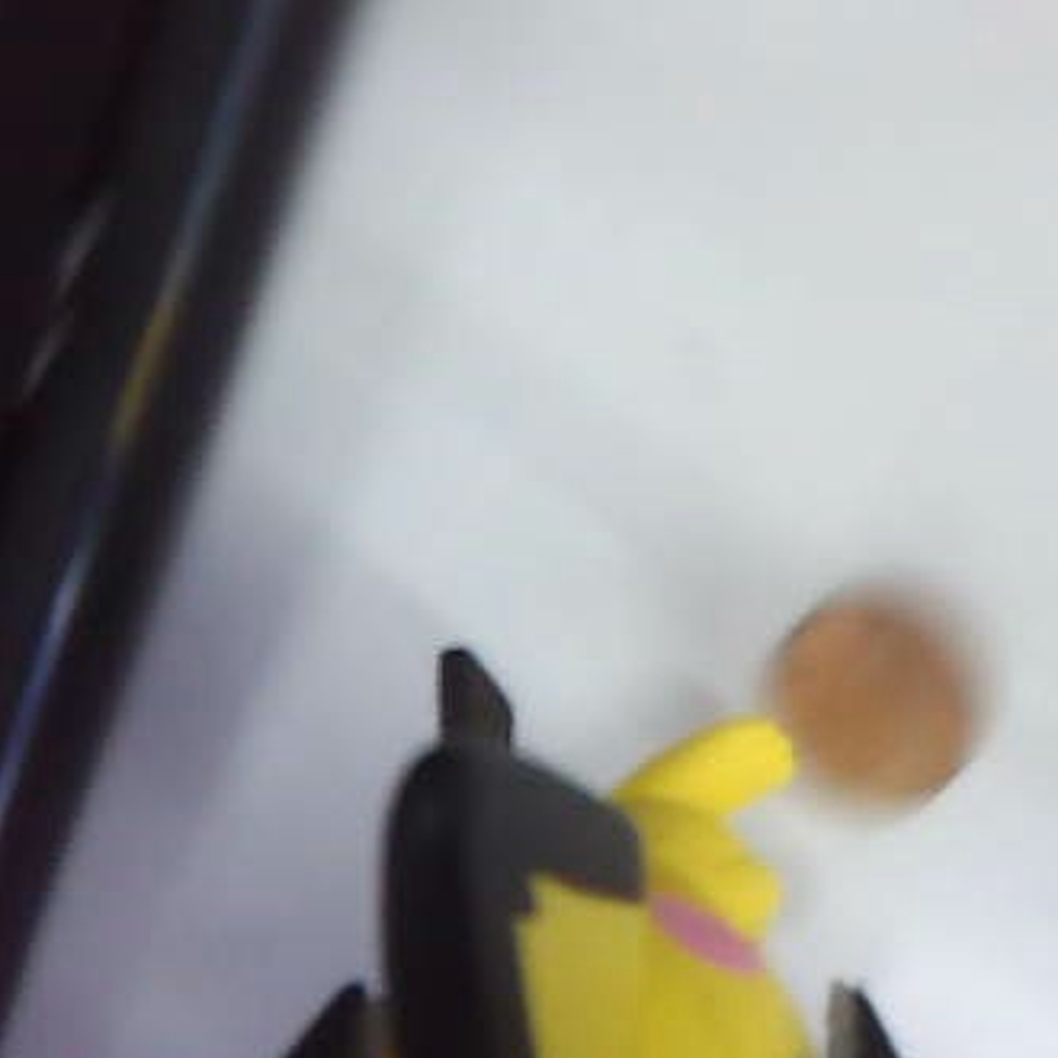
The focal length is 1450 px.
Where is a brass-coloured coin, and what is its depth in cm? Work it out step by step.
Location: (883, 690)
Edge pixels: (823, 604), (935, 791)
Size in the image = sqrt((935 - 823)^2 + (791 - 604)^2) = 218 px
Actual size: about 2.0 cm
Depth = focal length * actual size / size in the image = 1450 * 2.0 / 218 = 13.3 cm
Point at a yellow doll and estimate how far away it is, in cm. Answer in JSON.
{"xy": [649, 963], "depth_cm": 8.6}
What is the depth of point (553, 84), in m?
0.141
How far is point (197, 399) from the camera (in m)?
0.147
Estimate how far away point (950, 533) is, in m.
0.132
